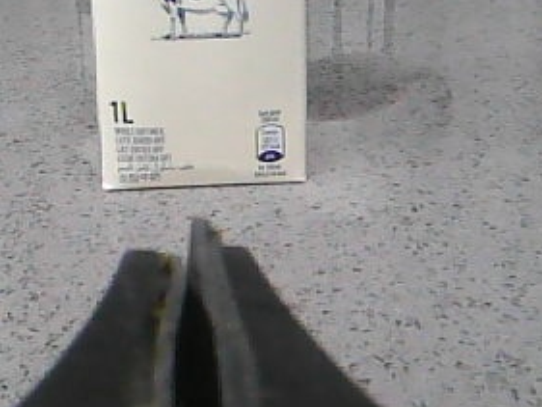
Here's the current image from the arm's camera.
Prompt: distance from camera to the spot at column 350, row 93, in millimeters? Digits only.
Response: 429

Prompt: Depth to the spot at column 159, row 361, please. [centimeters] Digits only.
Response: 9.0

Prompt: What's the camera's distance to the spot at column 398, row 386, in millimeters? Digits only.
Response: 252

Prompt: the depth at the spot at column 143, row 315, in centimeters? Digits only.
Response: 10.0

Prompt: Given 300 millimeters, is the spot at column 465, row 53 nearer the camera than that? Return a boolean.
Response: False

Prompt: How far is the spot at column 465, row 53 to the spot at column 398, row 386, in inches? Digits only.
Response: 10.2

